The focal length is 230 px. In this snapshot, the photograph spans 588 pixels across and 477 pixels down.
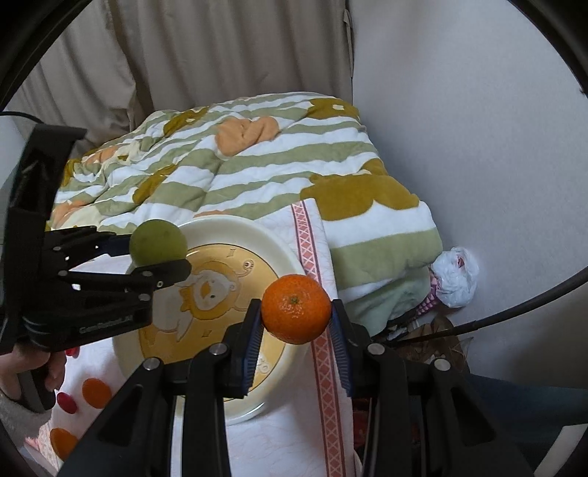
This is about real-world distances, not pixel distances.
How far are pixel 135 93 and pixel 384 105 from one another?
1193 mm

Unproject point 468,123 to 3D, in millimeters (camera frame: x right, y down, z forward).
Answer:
(419, -307, 357)

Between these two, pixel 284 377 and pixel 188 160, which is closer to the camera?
pixel 284 377

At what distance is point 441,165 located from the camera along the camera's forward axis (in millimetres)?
518

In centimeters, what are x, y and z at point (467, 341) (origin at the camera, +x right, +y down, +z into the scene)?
(50.8, 26.8, 47.9)

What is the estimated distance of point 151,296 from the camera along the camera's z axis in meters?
0.109

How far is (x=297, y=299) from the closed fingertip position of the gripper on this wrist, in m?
0.029

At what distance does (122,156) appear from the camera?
2.375 feet

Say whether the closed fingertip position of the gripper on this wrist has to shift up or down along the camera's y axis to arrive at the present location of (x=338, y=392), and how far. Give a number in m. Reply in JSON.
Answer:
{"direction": "down", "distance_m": 0.076}

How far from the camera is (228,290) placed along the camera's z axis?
21.2 cm

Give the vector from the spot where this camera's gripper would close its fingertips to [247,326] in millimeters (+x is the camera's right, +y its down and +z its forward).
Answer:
(-21, -4, -39)

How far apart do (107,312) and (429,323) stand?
858 mm

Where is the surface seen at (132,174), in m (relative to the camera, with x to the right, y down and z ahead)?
(-0.589, -0.278, 0.630)

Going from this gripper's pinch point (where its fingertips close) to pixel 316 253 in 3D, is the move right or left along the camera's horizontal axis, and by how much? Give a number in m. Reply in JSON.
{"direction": "right", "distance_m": 0.021}

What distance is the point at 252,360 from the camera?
0.262ft

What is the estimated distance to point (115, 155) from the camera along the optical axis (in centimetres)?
71.3

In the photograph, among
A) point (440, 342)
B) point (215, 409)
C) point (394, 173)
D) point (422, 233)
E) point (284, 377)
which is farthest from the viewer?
point (394, 173)

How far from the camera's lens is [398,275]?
0.378 meters

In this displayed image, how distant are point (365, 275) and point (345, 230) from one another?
0.084m

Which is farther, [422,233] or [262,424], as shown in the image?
[422,233]

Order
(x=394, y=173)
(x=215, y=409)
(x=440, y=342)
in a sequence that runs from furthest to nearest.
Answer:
(x=394, y=173) > (x=440, y=342) > (x=215, y=409)

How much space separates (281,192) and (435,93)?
1.732 ft

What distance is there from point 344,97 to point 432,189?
2.468 ft

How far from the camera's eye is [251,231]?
0.218 meters

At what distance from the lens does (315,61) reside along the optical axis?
0.892 metres

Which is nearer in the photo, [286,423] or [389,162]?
[286,423]

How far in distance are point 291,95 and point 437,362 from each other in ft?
3.742
